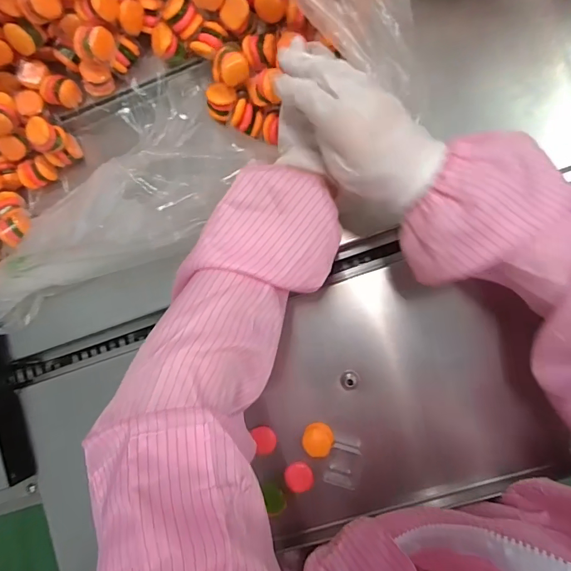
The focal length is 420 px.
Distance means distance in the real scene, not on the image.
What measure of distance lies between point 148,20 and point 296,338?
35.8 centimetres

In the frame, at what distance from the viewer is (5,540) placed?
131.4 centimetres

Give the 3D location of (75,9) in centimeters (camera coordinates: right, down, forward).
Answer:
(-19.5, -25.7, 38.8)

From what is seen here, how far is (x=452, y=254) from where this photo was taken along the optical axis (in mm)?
272

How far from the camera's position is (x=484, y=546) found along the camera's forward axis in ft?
0.744

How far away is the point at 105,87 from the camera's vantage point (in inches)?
17.28

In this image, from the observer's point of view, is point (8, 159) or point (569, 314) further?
point (8, 159)

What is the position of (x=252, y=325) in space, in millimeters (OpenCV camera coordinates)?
(-23, 29, 297)

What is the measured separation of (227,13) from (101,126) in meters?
0.189

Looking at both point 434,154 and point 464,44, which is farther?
point 464,44

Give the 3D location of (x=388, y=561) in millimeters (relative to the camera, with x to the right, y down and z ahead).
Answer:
(65, 176, 264)

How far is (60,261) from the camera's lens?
420 millimetres

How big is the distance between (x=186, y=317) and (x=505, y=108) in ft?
3.015

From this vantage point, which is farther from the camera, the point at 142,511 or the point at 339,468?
the point at 339,468

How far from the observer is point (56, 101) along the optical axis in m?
0.433

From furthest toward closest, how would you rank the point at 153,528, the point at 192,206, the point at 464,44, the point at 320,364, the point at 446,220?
1. the point at 464,44
2. the point at 320,364
3. the point at 192,206
4. the point at 446,220
5. the point at 153,528

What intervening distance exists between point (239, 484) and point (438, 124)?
946mm

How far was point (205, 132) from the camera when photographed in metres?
0.429

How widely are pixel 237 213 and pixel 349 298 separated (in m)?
0.175

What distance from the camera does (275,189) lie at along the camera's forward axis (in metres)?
0.307

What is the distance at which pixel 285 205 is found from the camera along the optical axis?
30.7cm

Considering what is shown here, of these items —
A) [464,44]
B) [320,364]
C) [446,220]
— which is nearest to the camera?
[446,220]
